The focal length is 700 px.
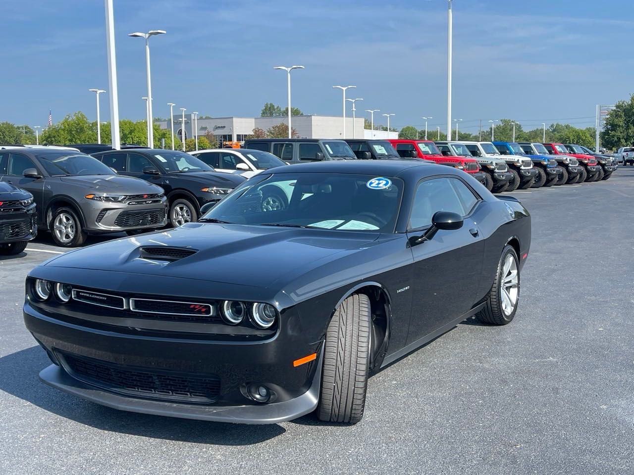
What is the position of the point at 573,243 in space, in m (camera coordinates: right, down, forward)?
(4.17, 0.09, 11.32)

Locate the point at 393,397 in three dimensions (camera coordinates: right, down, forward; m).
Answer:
(0.46, 0.97, 4.21)

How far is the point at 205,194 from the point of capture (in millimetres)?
12852

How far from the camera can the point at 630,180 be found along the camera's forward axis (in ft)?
115

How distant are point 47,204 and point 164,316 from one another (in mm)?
8622

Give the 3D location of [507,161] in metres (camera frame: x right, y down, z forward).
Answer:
(7.37, -2.94, 26.95)

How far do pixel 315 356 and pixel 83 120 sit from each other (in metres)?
76.6

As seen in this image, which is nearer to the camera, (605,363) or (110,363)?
(110,363)

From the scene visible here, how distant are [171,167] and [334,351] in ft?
35.8

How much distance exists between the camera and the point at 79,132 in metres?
74.4

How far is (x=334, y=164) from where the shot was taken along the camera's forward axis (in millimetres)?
5242

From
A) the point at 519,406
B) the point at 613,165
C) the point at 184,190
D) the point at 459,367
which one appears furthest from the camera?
the point at 613,165

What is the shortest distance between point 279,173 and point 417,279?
1.56m

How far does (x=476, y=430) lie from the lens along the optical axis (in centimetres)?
372

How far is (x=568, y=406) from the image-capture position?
4.07 metres

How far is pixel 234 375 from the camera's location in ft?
10.8

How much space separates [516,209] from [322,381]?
346 centimetres

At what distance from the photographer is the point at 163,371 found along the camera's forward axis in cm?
336

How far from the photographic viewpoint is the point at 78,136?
7425 cm

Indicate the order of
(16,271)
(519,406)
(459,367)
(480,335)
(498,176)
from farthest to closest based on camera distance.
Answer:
(498,176) → (16,271) → (480,335) → (459,367) → (519,406)

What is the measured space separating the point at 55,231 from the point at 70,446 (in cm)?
824

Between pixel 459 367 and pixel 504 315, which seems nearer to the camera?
pixel 459 367
